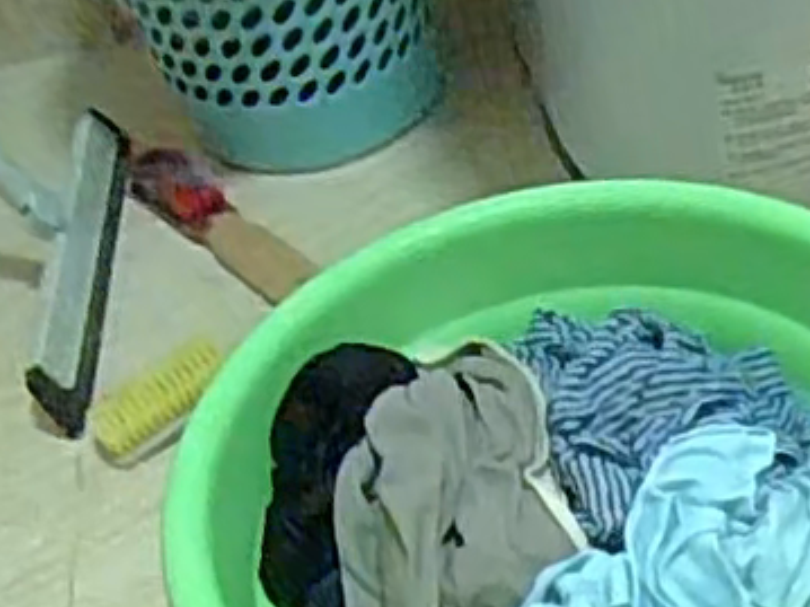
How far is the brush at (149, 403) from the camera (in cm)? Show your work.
Opposite edges: (92, 441), (223, 357)
Physical size parallel to the image plane ≈ 9.2 cm
Apparent size = √((223 − 92)² + (441 − 357)²) = 156 px
Focal length ≈ 1350 px
Distance = focal length × physical size / apparent size = 1350 × 9.2 / 156 = 79.6 cm
